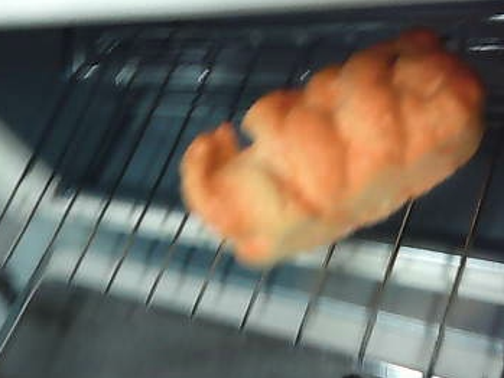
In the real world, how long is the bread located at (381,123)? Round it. about 4 inches
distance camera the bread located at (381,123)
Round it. about 8 inches
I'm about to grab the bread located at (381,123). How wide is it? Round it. about 2 inches
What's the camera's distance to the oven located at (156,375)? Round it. about 14 inches
